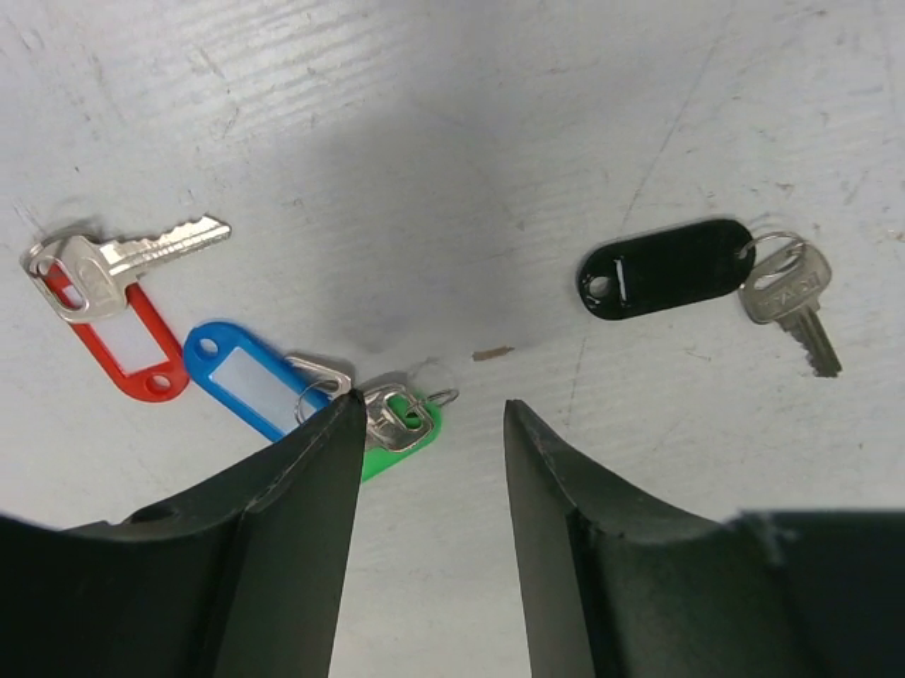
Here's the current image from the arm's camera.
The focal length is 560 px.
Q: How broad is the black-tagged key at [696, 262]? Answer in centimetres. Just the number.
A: 2.2
